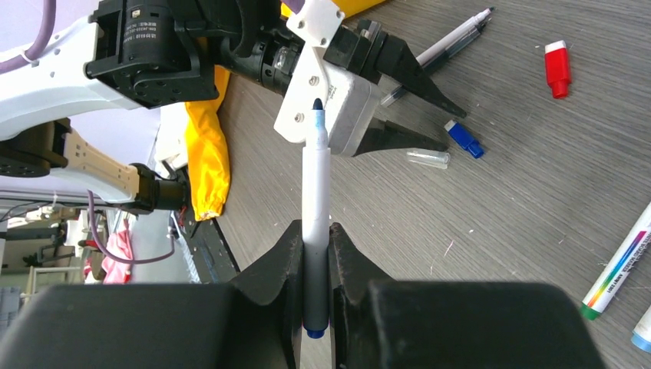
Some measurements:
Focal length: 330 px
- Estimate the distance between the camera and pixel (x=358, y=292).
- 2.9 in
- From where this photo was taken, how far away is pixel (x=449, y=157)?
- 11.7 in
- So is pixel (x=31, y=268) further from the camera than 80 in, would you say? Reply YES or NO.
- YES
- Is pixel (x=190, y=167) farther from the camera than pixel (x=395, y=28)? Reply YES or NO.
- YES
- camera to pixel (x=415, y=231) distance pls
- 12.4 in
- what depth is pixel (x=603, y=264) at
- 8.4 in
